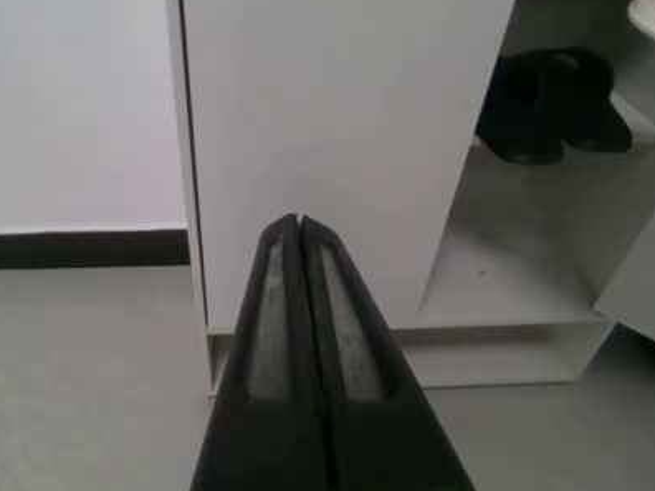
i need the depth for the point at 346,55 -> 452 mm.
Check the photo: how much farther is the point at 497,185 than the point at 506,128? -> 329 mm.
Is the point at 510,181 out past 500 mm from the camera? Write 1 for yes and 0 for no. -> 1
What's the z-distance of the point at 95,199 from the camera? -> 835 mm.
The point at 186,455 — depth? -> 692 mm.
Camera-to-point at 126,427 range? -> 709 mm.
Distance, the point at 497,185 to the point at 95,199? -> 656 mm.
